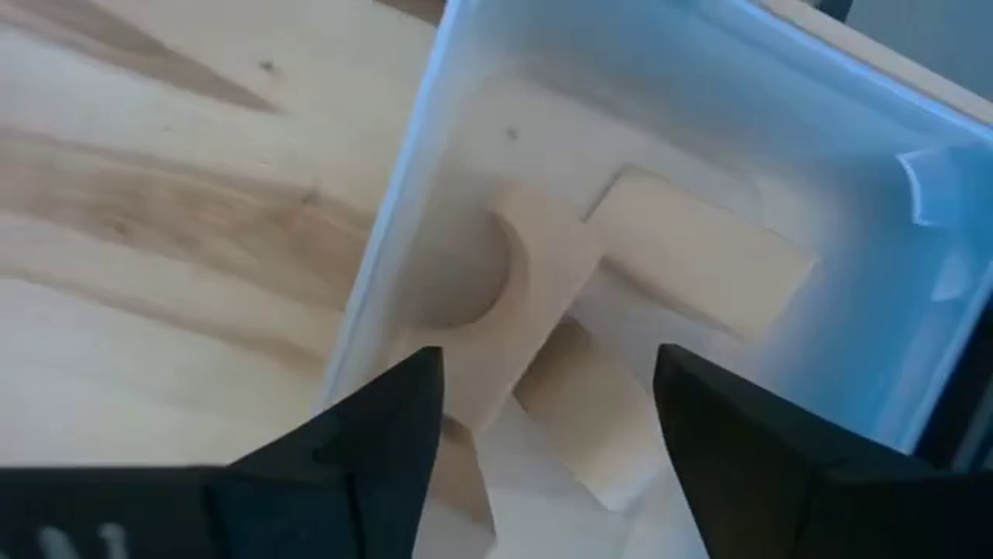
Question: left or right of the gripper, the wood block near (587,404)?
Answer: From what I can see, right.

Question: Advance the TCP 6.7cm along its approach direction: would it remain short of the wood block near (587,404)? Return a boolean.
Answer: false

